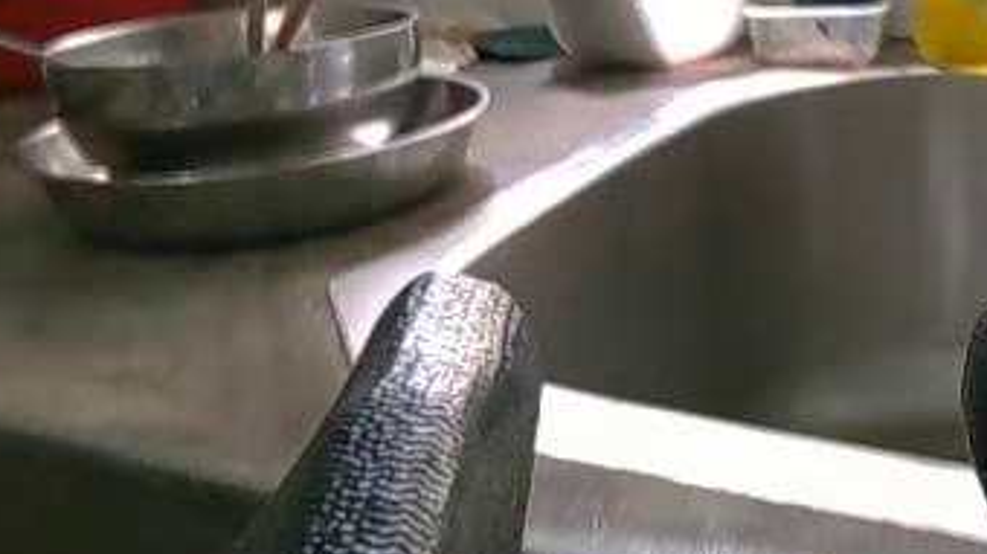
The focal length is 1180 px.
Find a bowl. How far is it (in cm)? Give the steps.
Position in the image: (660, 21)
Endpoints: (553, 28), (741, 14)
Size in the image = √((741 - 553)² + (28 - 14)²) = 189 px
Physical size ≈ 11.3 cm
Depth = focal length · physical size / size in the image = 1180 · 11.3 / 189 = 70.6 cm
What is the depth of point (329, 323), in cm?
34.5
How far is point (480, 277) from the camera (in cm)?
40.4
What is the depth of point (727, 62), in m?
0.699
